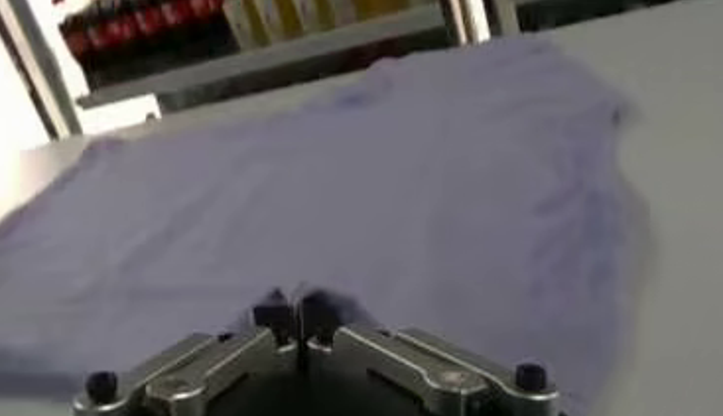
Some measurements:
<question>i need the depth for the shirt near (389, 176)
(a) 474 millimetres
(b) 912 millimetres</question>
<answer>(a) 474 millimetres</answer>
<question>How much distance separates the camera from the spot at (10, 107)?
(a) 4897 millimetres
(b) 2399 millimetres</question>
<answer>(b) 2399 millimetres</answer>
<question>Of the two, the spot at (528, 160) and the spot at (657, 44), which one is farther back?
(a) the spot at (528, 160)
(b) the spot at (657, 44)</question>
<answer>(b) the spot at (657, 44)</answer>
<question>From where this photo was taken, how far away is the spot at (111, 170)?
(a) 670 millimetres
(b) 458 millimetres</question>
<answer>(a) 670 millimetres</answer>
